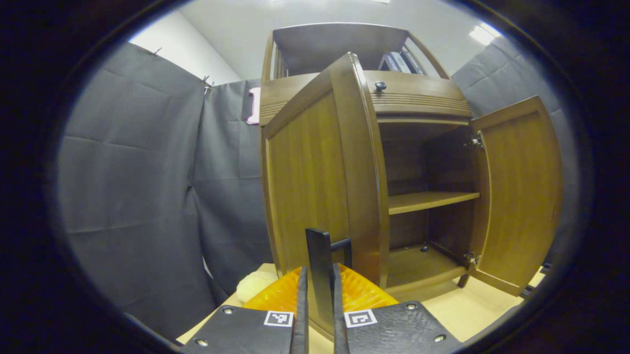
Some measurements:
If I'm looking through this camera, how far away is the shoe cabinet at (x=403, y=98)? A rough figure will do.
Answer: The camera is 36 centimetres from the shoe cabinet at (x=403, y=98).
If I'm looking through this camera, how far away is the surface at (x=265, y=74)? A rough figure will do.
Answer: The camera is 43 centimetres from the surface at (x=265, y=74).
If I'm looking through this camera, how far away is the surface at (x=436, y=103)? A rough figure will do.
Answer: The camera is 35 centimetres from the surface at (x=436, y=103).
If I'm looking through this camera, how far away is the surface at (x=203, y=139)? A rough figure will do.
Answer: The camera is 95 centimetres from the surface at (x=203, y=139).
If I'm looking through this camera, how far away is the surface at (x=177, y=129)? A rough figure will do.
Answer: The camera is 77 centimetres from the surface at (x=177, y=129).
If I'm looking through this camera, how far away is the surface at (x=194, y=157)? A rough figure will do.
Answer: The camera is 91 centimetres from the surface at (x=194, y=157).
